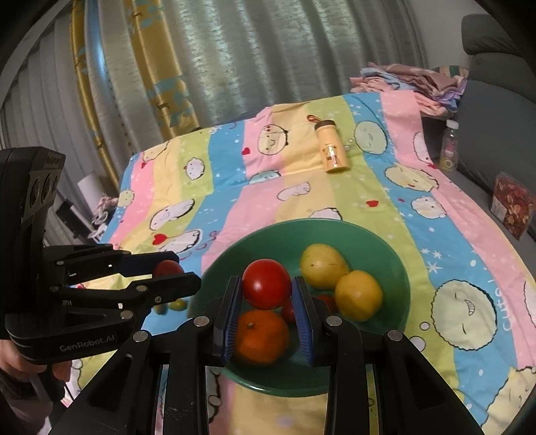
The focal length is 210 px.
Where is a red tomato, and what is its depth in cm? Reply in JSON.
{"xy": [266, 288], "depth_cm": 11.4}
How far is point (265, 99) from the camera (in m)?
0.87
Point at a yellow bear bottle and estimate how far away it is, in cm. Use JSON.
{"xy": [332, 147], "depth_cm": 48.1}
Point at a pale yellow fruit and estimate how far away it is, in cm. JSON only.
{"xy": [323, 266], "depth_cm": 22.7}
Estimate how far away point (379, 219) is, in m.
0.33
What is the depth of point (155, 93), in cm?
80.6
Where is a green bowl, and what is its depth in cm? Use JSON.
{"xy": [385, 254], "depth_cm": 18.8}
